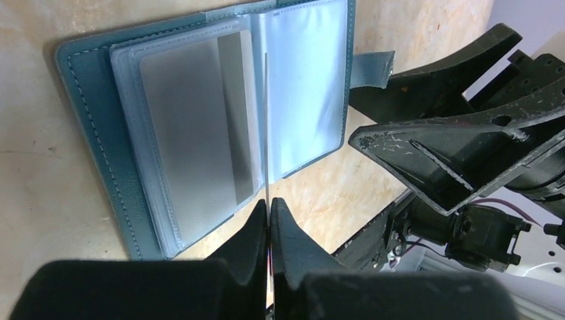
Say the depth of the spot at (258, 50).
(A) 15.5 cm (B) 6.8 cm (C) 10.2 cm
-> (A)
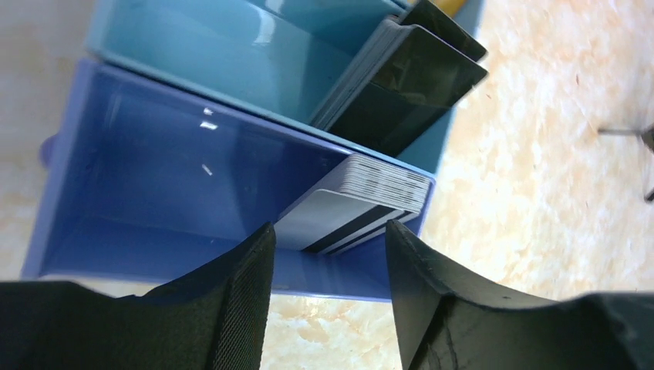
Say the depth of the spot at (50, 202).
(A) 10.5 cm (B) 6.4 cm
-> (A)
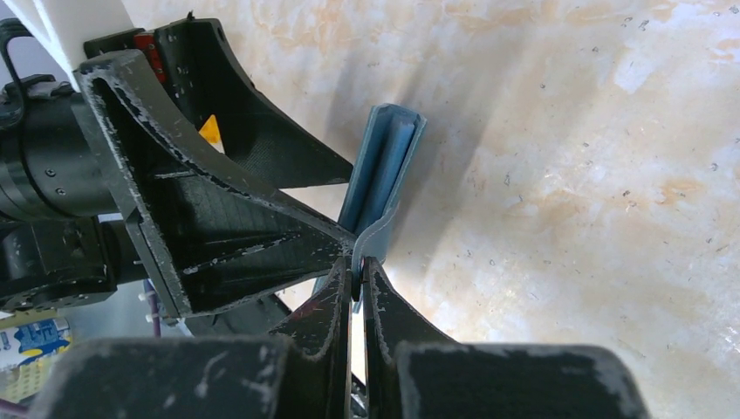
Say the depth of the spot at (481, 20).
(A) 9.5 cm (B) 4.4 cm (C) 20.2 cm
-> (C)
